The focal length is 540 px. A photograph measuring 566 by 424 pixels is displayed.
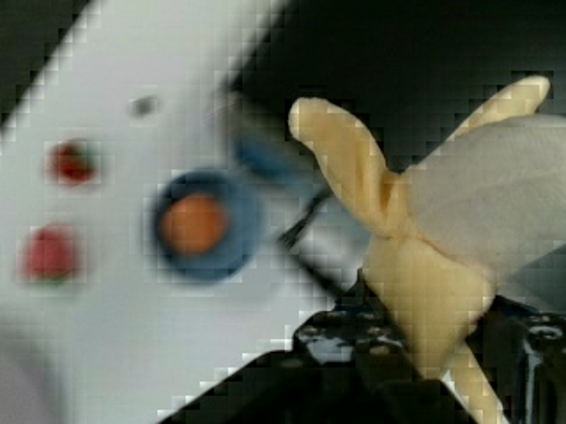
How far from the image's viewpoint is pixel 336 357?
11.0 centimetres

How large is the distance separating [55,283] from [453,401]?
1.769 ft

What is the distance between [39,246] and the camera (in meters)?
0.553

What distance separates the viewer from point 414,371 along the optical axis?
10.3 centimetres

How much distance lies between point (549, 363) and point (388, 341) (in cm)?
3.5

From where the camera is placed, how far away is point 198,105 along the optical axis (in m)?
0.544

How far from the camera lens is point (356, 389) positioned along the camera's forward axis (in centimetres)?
10.2

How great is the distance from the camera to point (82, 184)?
0.554 meters

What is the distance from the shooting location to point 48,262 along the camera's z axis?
555 mm

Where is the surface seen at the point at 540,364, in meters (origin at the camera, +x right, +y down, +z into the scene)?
(0.057, 0.034, 0.118)

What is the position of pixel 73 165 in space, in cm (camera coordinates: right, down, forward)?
(-20.7, -4.6, 55.3)

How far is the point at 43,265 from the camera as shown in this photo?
21.84 inches

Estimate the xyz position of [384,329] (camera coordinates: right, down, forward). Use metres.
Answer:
(0.023, 0.027, 0.124)

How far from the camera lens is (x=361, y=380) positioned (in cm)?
10.0
